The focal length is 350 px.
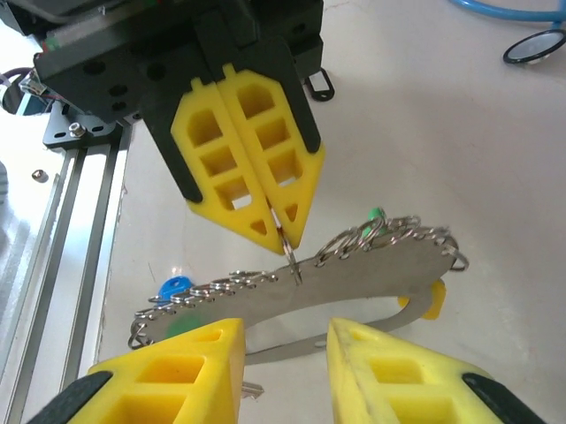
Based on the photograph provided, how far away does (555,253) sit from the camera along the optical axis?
216 mm

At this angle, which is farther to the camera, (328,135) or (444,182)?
(328,135)

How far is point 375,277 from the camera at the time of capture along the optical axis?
5.58 inches

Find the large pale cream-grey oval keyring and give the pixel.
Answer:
[354, 281]

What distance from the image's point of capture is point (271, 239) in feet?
0.41

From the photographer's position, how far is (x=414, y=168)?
0.26 m

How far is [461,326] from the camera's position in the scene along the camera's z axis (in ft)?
0.66

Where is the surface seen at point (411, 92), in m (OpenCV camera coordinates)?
(0.114, -0.105, 0.304)

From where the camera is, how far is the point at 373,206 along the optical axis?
248 mm

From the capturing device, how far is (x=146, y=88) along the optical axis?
12.2 centimetres

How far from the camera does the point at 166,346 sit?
0.242 feet

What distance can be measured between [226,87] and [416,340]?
0.561ft

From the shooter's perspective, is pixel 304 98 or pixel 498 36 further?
pixel 498 36

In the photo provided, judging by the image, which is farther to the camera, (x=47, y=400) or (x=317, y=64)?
(x=47, y=400)

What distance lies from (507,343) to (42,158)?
0.38 m

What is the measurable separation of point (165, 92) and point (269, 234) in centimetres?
6.0

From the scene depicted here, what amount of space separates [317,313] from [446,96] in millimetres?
218

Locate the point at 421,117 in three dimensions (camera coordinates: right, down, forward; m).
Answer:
(0.116, -0.078, 0.287)
